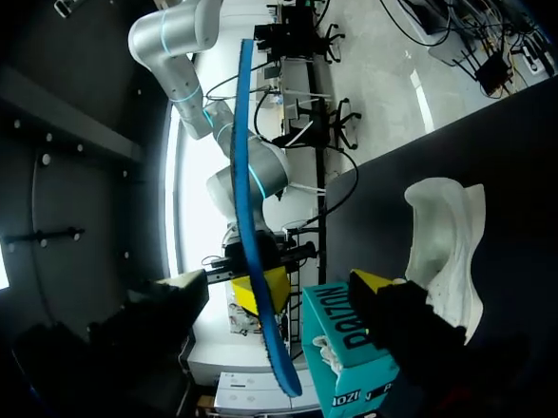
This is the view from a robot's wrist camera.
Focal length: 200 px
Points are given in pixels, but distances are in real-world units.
Straight-line distance, pixel (127, 278) to pixel (105, 223): 3 feet.
The image puts pixel (175, 241) at a depth of 11 feet.
The distance between the lens and pixel (121, 150) is 7 feet.
Measured from the camera, pixel (268, 119) is 10 feet away.
